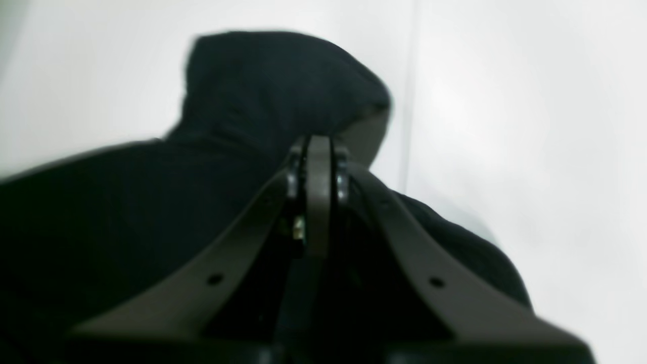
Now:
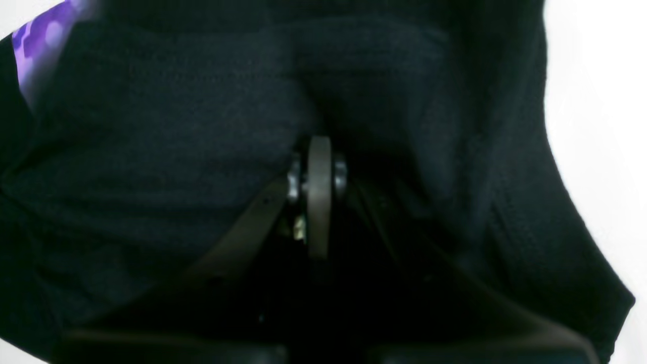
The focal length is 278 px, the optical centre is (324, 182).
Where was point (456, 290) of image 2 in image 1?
on the gripper
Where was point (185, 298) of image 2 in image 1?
on the gripper
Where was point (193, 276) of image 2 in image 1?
on the gripper
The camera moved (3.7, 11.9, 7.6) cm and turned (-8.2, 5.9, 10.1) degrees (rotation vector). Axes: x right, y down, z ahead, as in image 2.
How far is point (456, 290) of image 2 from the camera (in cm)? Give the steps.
In image 1: it moves with the camera, so can't triangulate
Depth ≈ 5.5 cm
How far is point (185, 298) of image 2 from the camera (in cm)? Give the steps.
In image 1: it moves with the camera, so can't triangulate
Depth ≈ 5.3 cm
